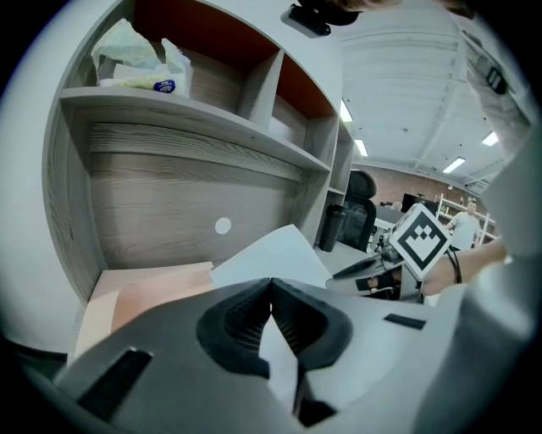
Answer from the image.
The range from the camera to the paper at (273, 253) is 9.1 inches.
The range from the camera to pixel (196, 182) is 10.5 inches.
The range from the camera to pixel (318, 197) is 17.9 inches.
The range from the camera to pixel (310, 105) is 13.7 inches.
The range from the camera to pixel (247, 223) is 16.1 inches.
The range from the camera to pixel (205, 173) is 10.7 inches.
